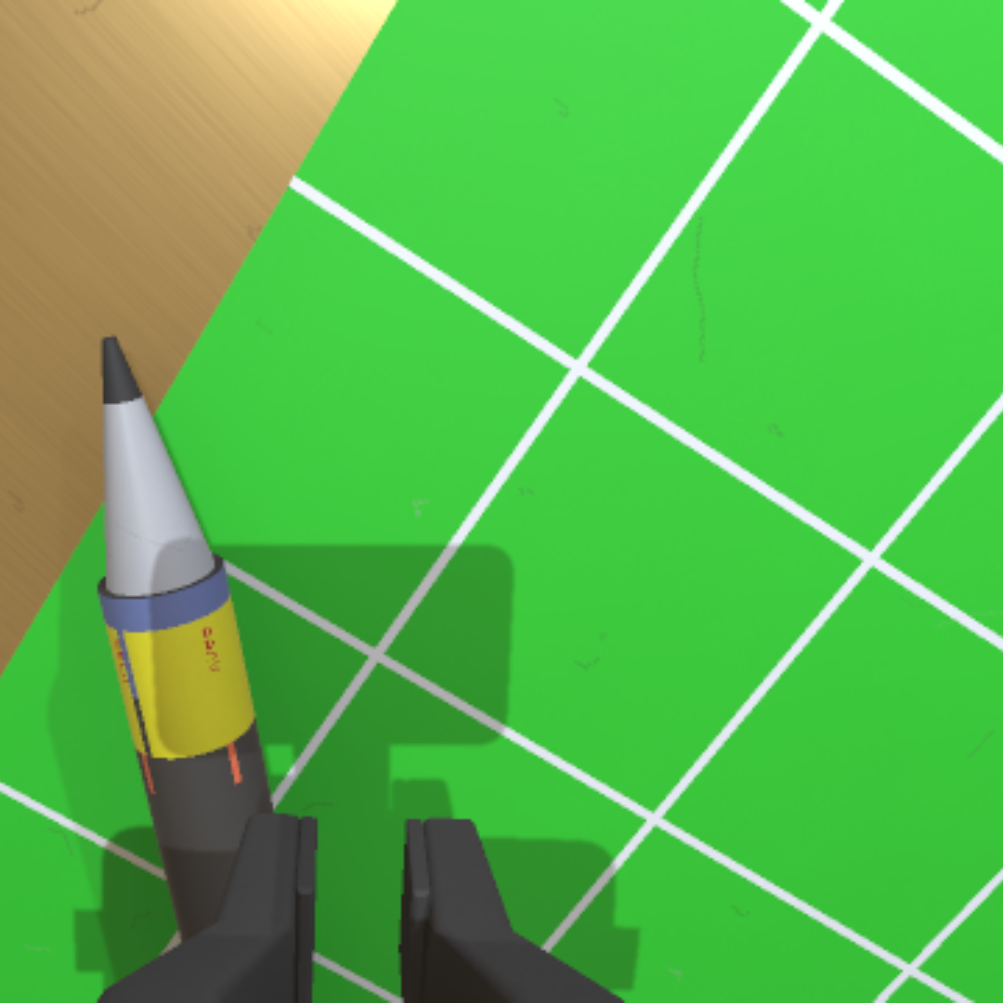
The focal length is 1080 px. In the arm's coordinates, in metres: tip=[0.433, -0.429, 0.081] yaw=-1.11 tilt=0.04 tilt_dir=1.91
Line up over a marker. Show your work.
Marker: pixel (176, 658)
Going straight down, the gripper lands at: (365, 735)
Offset right in the image ≈ -0.026 m
Offset up in the image ≈ 0.020 m
Image right, in the arm's axes = (cos(yaw), sin(yaw)) = (cos(-1.11), sin(-1.11)) = (0.445, -0.896)
Image up, in the arm's axes = (-sin(yaw), cos(yaw)) = (0.896, 0.445)
Move = offset right · image right + offset up · image up = -0.026 · (0.445, -0.896) + 0.020 · (0.896, 0.445) = (0.006, 0.032) m
Goal = tip + move = (0.433, -0.429) + (0.006, 0.032) = (0.439, -0.397) m
Distance to move = √(0.006² + 0.032²) = 0.033 m
Lined up before the move (within 0.02 m)? 0.033 ≥ 0.02, so no
